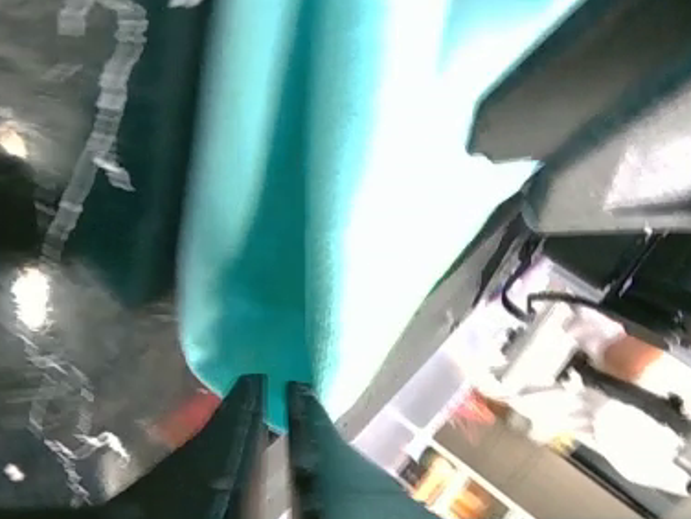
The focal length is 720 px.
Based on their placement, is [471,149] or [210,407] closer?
[471,149]

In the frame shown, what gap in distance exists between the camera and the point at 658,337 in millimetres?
494

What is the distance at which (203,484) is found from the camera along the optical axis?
8.5 cm

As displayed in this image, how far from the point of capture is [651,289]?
0.498m

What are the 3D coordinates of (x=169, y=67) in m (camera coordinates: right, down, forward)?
(-0.028, -0.031, 0.114)

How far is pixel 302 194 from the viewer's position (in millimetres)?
131

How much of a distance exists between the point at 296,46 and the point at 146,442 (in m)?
0.125

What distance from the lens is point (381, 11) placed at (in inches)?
4.39

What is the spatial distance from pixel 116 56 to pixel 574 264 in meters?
0.476

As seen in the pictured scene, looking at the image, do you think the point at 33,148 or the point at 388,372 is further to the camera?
the point at 388,372

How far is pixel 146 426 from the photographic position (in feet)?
0.615

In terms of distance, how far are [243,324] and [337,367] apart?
0.070ft

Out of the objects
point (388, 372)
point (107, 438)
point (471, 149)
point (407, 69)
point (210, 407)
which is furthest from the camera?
point (388, 372)

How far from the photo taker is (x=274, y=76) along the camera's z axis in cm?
11.8

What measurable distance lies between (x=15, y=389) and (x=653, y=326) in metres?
0.456

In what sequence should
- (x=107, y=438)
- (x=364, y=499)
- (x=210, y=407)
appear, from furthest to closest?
(x=210, y=407)
(x=107, y=438)
(x=364, y=499)

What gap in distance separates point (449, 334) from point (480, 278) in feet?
0.186

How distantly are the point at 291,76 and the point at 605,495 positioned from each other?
4766mm

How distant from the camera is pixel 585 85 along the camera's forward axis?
0.136m

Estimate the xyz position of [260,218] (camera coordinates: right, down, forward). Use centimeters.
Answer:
(-1.6, -0.8, 13.4)

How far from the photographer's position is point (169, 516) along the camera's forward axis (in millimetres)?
74

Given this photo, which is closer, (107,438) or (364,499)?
(364,499)

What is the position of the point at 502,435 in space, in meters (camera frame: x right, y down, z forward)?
(0.989, 1.116, 4.580)
